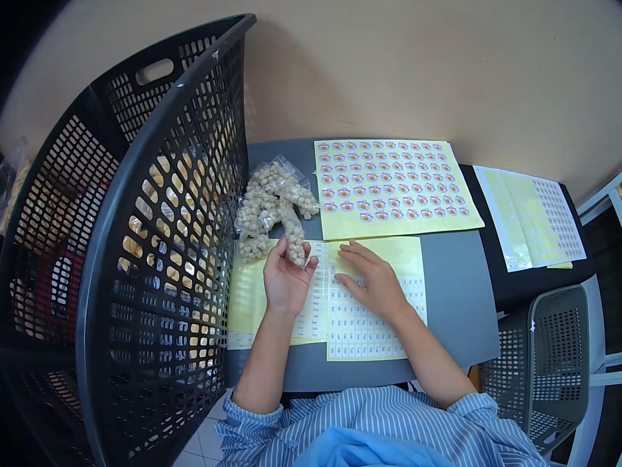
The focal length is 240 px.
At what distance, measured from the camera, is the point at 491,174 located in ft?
1.789

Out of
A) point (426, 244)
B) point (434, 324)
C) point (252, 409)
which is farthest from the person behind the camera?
point (426, 244)

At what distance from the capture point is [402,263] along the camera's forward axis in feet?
1.263

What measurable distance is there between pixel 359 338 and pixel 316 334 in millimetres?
67

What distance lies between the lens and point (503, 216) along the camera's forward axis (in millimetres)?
484

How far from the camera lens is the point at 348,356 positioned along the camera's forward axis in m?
0.328

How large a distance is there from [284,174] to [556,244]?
79.7 centimetres

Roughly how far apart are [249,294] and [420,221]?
0.331m

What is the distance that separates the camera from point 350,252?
1.183 ft

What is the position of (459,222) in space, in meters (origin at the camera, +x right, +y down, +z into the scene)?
(0.289, -0.025, 0.404)

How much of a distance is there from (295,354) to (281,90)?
0.466 metres

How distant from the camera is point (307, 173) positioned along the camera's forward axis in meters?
0.474

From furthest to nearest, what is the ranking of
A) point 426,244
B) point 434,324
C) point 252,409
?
1. point 426,244
2. point 434,324
3. point 252,409

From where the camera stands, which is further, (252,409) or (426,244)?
(426,244)

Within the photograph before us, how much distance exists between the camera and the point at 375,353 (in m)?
0.327

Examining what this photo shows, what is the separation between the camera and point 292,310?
1.013ft

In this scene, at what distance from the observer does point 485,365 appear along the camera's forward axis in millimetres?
594

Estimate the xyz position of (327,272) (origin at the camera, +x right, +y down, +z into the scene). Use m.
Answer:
(0.027, 0.063, 0.388)

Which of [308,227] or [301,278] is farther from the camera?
[308,227]

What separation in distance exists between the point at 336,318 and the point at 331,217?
0.579 feet

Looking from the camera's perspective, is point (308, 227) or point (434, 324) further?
point (308, 227)

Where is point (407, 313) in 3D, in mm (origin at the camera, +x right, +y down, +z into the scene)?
(134, 113, 304)

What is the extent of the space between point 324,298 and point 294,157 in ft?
0.983
